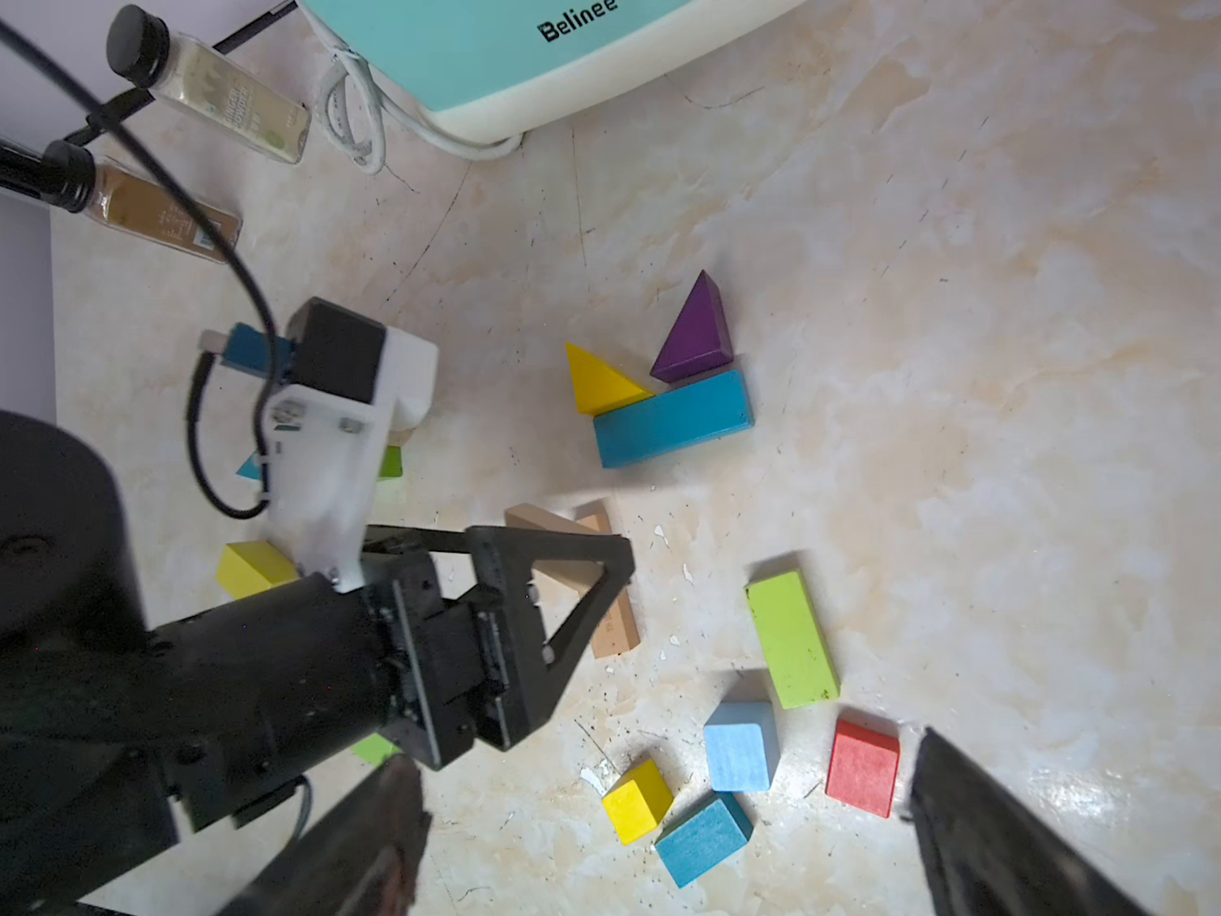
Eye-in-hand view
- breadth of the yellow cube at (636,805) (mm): 35
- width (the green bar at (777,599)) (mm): 30
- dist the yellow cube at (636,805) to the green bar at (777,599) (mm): 130
